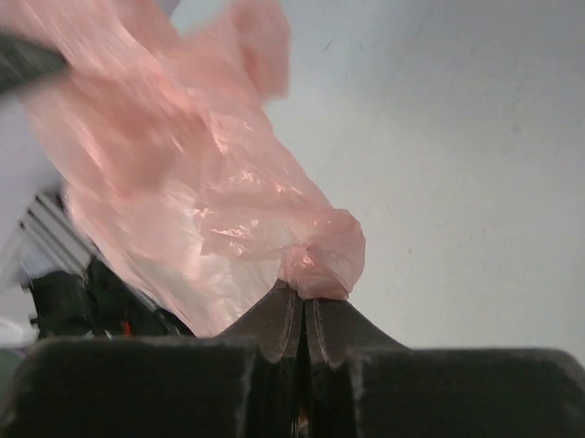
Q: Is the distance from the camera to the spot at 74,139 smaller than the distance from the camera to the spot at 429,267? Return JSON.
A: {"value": true}
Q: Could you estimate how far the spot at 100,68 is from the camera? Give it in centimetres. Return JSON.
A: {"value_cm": 23.4}
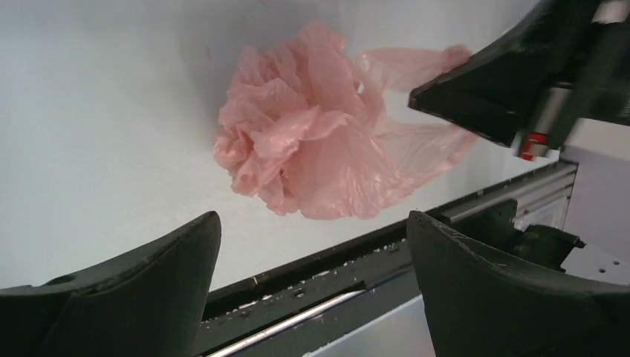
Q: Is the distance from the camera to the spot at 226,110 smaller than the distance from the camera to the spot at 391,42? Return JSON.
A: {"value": true}
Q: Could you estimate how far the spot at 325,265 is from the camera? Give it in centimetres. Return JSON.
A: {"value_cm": 41.1}
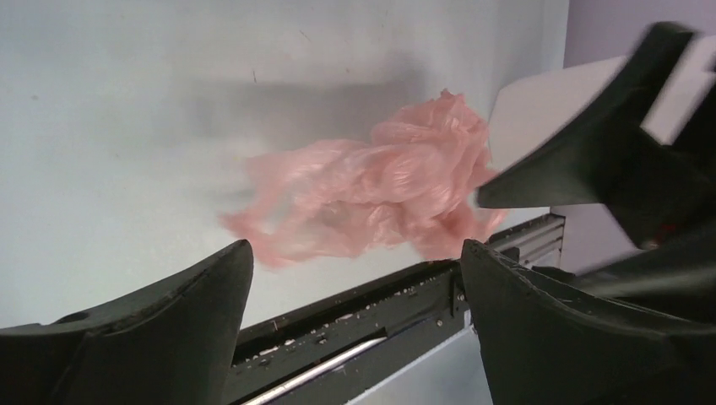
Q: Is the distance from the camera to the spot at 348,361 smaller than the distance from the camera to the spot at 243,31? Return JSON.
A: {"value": false}
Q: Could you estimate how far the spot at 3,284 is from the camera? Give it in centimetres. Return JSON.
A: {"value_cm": 23.7}
